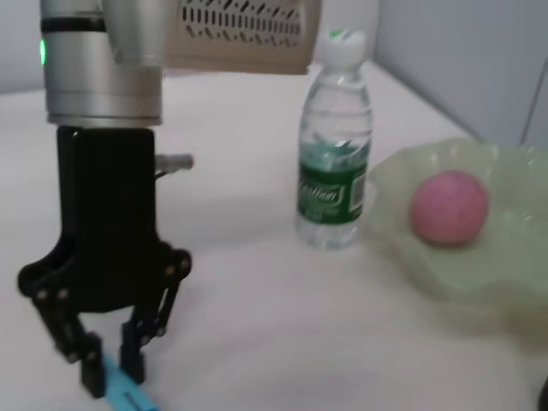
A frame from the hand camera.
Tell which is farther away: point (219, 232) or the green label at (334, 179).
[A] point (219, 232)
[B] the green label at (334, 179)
A
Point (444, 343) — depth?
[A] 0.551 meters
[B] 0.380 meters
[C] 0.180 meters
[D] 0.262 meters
B
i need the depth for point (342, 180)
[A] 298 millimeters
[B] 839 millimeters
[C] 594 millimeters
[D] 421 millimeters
D
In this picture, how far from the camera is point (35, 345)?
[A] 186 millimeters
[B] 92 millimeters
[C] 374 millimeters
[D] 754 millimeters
C
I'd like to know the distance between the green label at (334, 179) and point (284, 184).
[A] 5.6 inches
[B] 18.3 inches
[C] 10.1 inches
A
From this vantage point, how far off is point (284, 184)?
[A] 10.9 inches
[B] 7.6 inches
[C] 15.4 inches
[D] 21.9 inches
D
